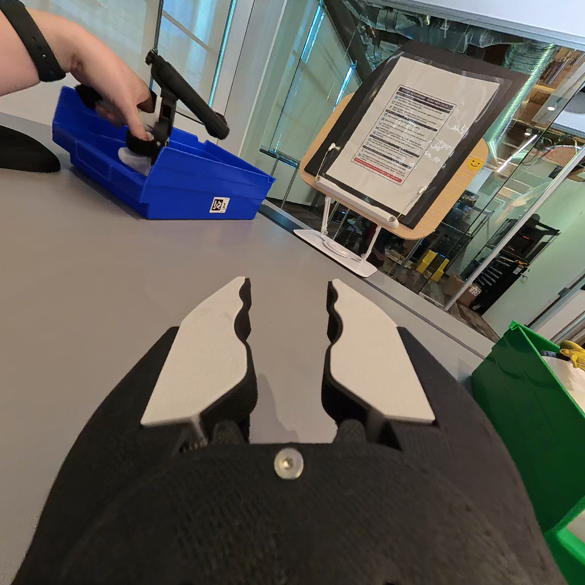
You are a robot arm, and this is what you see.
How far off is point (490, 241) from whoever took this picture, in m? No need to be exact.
Around 4.05 meters
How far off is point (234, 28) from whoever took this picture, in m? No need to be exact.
Around 2.72 meters
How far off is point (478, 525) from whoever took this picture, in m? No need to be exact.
Around 0.04 meters
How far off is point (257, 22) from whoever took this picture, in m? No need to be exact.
Around 2.73 meters
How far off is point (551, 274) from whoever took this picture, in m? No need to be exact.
Around 3.44 meters
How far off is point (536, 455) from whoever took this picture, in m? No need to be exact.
Around 0.18 meters
